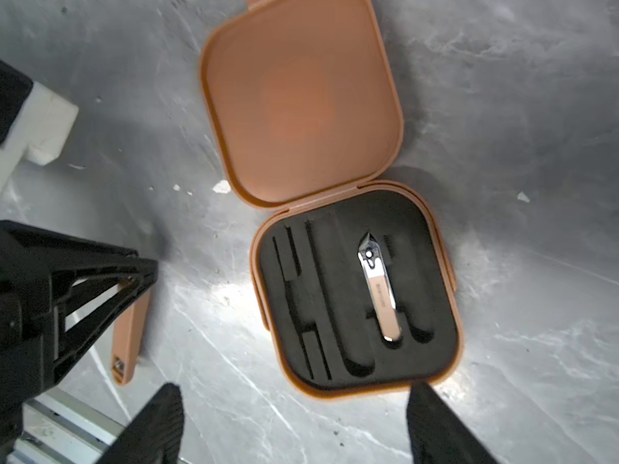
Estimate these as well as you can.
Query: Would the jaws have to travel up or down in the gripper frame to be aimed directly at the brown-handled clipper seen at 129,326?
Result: down
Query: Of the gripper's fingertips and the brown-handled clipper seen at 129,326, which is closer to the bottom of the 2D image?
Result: the gripper's fingertips
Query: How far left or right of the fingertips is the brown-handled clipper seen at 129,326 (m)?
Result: left 0.105 metres
